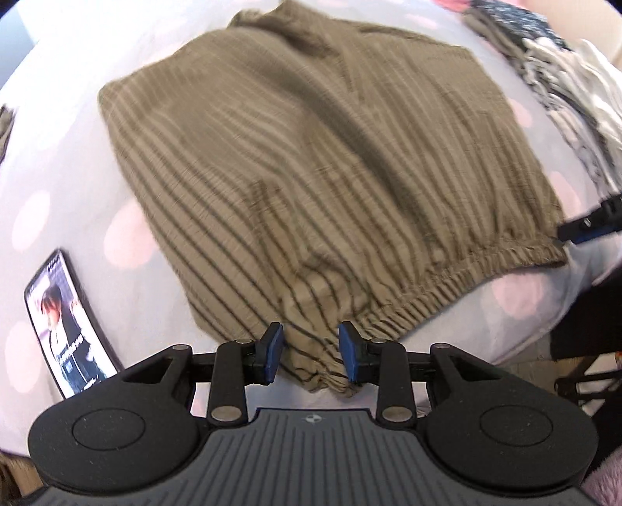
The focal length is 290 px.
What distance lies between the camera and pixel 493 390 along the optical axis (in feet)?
0.19

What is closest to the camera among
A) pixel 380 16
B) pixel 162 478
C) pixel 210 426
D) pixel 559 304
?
pixel 162 478

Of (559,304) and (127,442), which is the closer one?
(127,442)

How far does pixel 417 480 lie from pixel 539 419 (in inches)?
1.38

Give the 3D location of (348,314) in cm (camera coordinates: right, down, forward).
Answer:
(2.1, 3.2, 17.3)

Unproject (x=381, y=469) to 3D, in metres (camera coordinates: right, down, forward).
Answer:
(0.013, 0.039, 0.043)

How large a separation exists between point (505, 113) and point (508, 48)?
29.5cm

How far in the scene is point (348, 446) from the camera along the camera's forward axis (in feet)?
0.16

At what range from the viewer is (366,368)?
9.2cm

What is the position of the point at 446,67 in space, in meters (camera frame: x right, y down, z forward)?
(0.157, -0.228, 0.261)

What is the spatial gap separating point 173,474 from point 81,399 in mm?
37

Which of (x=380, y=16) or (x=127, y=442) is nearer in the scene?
(x=127, y=442)

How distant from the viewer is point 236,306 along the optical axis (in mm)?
160

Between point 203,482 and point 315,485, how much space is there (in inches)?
0.80

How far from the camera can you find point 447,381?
2.71 inches

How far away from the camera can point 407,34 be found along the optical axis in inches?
11.31

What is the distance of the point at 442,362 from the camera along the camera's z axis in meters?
0.08

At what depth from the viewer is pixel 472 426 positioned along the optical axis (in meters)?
0.05

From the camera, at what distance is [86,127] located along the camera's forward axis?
21.8cm

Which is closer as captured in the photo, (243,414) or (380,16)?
(243,414)

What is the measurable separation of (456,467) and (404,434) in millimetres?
15

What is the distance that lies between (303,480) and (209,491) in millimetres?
17

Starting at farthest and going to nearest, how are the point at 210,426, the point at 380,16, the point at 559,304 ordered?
the point at 380,16, the point at 559,304, the point at 210,426
